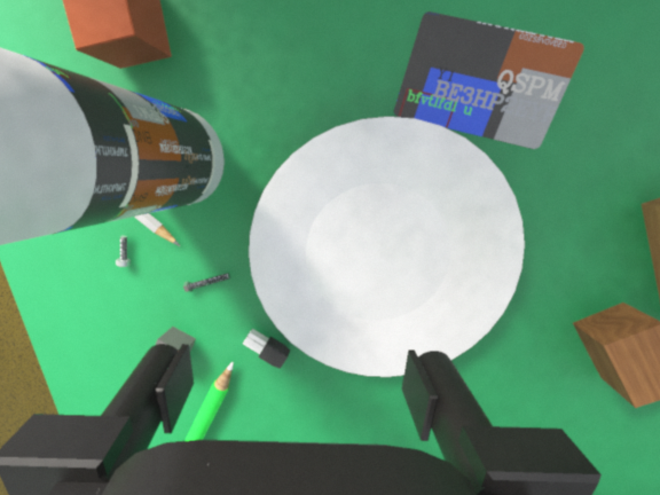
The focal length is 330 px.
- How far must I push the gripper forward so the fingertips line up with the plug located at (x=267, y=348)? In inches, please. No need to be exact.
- 5in.
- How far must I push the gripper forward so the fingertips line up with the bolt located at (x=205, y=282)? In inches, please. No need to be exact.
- 5in.
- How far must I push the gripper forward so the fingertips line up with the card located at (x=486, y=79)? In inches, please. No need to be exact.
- 5in.
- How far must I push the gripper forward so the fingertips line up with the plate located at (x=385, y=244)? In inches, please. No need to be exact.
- 5in.
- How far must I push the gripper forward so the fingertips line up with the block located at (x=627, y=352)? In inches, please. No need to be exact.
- 3in.
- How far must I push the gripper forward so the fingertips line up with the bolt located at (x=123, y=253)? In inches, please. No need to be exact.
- 6in.
